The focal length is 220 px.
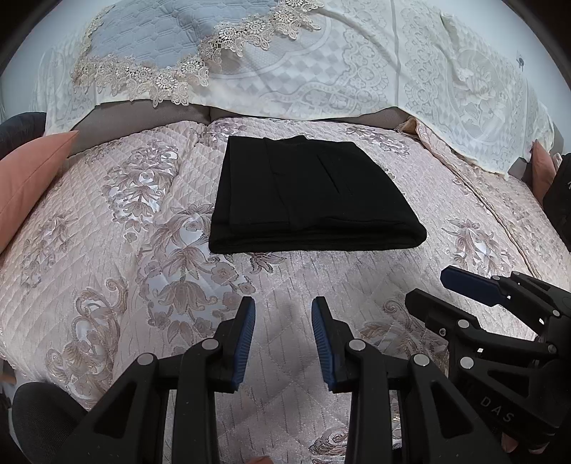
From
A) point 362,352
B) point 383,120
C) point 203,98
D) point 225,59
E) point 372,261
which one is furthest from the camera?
point 383,120

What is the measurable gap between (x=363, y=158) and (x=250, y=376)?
291 mm

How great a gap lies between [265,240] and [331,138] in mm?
304

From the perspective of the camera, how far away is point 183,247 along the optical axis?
0.201 meters

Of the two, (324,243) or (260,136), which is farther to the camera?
(260,136)

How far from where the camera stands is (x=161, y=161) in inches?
13.38

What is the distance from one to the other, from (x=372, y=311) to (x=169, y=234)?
0.213 m

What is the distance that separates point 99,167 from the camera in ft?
1.058

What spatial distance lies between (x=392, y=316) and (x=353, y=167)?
0.609 feet

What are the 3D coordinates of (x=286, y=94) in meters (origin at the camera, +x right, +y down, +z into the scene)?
(0.010, -0.348, 0.420)

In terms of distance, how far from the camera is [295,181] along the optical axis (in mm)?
228

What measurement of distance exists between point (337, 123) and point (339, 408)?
538mm

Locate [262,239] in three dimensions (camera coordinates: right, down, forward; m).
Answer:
(-0.017, -0.005, 0.189)

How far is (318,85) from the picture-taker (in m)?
0.406

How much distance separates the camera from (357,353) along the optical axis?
0.242 feet

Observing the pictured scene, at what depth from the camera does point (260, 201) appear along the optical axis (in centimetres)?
20.0

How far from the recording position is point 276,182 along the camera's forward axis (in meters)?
0.224

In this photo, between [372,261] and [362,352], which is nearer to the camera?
[362,352]

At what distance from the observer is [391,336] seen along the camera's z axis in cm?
14.6

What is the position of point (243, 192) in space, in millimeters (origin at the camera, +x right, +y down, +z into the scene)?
(-37, -52, 209)

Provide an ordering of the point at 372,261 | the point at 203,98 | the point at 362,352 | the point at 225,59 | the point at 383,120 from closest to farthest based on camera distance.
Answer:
the point at 362,352
the point at 372,261
the point at 225,59
the point at 203,98
the point at 383,120

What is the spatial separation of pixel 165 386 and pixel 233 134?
437 mm

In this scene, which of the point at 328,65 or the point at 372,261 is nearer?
the point at 372,261
